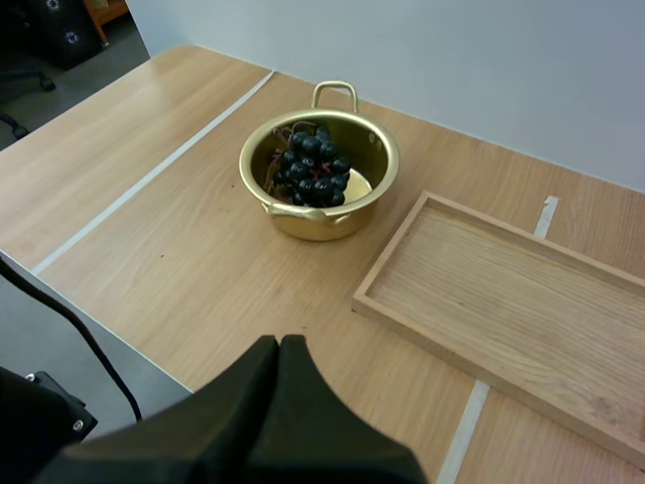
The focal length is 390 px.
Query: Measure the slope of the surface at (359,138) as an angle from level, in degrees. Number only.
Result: 78
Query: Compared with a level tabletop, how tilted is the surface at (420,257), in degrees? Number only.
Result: 0
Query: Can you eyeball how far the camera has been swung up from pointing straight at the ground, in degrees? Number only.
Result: 37
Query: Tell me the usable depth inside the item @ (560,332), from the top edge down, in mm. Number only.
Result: 15
